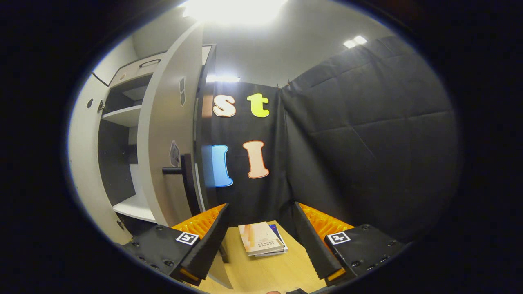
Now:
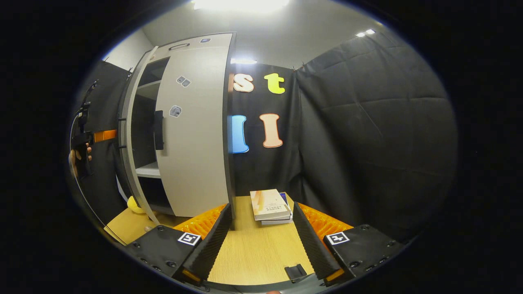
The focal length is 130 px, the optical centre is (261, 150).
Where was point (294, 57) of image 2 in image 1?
[280, 73]
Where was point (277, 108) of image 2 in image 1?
[262, 134]
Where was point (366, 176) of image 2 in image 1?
[361, 201]
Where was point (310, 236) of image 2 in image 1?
on the gripper
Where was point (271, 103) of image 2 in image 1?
[255, 128]
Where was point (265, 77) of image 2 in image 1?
[248, 98]
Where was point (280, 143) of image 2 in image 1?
[266, 172]
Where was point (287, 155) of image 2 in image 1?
[274, 184]
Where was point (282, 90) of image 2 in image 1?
[267, 112]
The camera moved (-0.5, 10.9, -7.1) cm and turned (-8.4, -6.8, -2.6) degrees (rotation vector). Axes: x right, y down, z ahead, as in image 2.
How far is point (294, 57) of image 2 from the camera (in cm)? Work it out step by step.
Match in image 1: (280, 73)
Lens distortion: too large to triangulate
Estimated depth ≈ 104.7 cm
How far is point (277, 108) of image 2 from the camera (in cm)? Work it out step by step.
Match in image 1: (262, 134)
Lens distortion: too large to triangulate
Estimated depth ≈ 104.5 cm
